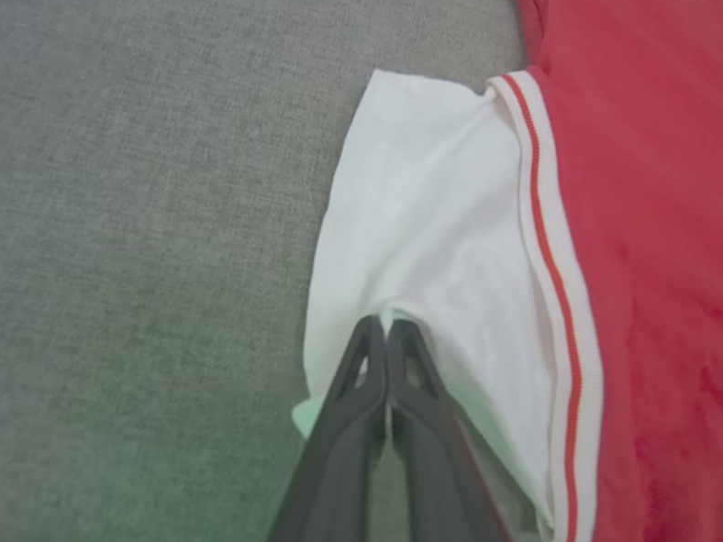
**Question:** Estimate the distance from the camera to point (340,532).
**Answer:** 58 mm

**Question:** how far is it point (590,261) to point (462,127)
**Answer:** 63 mm

**Question:** Distance of point (492,283) from the lens?
**Answer:** 135 mm

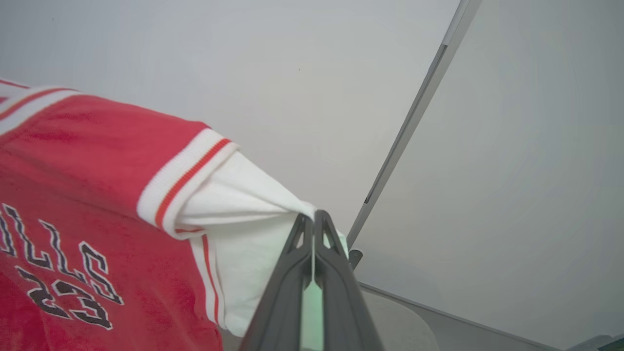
**Question:** Estimate the distance from the camera to point (394,325).
**Answer:** 460 mm

**Question:** how far is it point (394,325) to point (388,320)
**Answer:** 15 mm

**Question:** Distance of point (388,320) from the lens?
**Answer:** 466 mm

